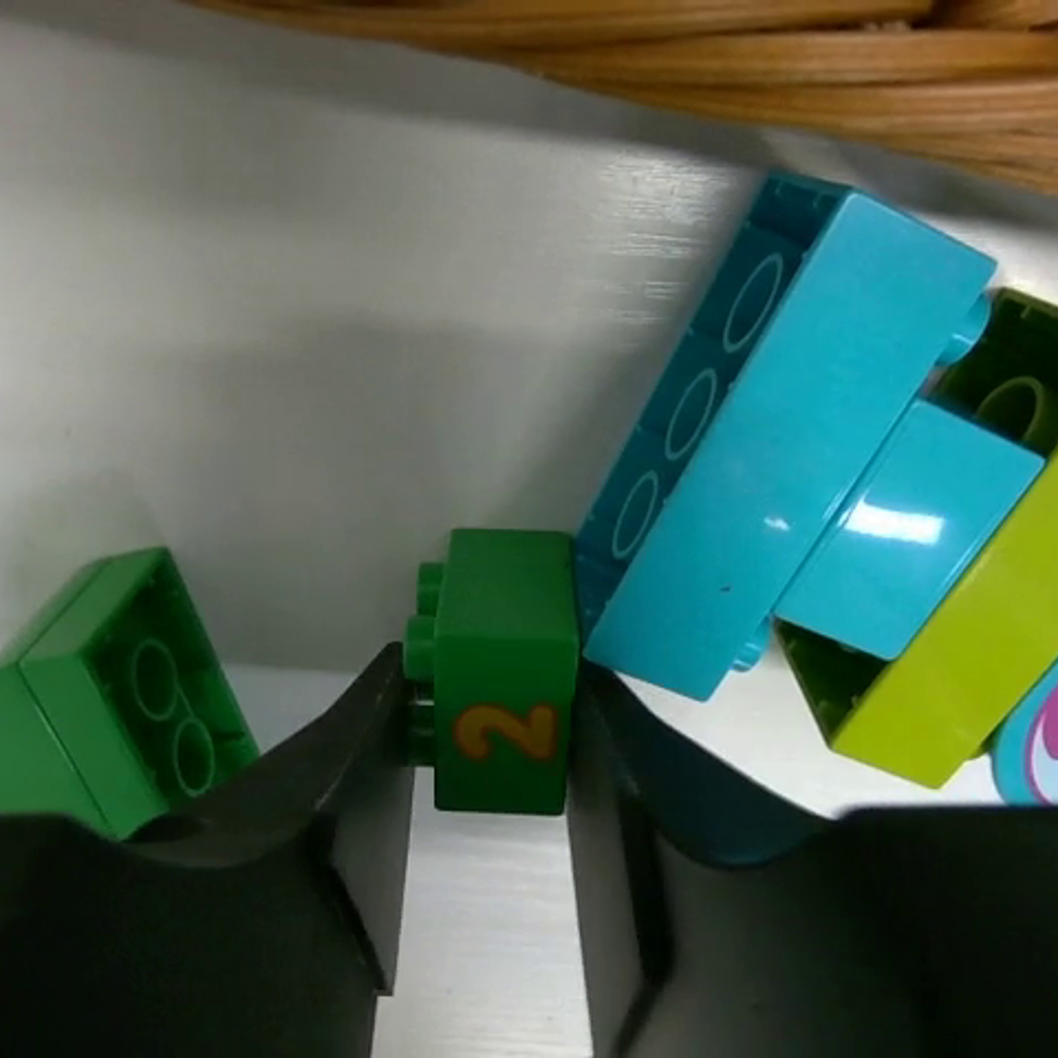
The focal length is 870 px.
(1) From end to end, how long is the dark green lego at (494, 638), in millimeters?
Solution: Roughly 42 mm.
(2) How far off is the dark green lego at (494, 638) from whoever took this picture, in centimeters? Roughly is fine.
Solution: Roughly 12 cm.
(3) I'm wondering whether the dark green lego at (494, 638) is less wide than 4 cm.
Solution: Yes.
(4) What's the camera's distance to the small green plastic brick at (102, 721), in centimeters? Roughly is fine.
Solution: Roughly 12 cm.
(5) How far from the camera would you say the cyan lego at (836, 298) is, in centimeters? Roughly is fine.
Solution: Roughly 9 cm.
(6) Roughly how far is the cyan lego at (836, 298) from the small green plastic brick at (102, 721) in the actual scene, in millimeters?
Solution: Roughly 110 mm.
